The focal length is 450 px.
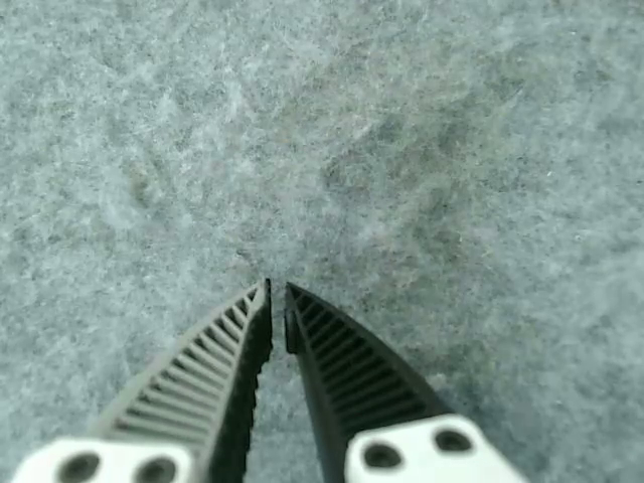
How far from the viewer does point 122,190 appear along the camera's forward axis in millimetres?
150

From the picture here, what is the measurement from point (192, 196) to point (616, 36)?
0.159m

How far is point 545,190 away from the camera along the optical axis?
0.493 feet

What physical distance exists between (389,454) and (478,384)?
0.242 ft

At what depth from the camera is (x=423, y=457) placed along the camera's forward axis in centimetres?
7.1

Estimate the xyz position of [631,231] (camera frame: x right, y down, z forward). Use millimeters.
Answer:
(100, -5, 147)

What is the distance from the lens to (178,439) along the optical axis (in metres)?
0.079

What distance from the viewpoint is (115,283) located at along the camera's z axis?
14.4 cm

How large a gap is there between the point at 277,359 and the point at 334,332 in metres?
0.036

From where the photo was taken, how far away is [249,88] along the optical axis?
15.7cm

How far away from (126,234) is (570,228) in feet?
0.471

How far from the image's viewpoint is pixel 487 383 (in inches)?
5.42

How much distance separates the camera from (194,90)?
157 millimetres

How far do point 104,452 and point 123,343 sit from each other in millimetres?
75

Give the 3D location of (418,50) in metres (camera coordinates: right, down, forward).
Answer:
(0.034, -0.069, 0.160)

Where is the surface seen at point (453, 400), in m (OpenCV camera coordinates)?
(0.039, 0.046, 0.136)

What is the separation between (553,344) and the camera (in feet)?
0.459

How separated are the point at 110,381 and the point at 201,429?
72 mm
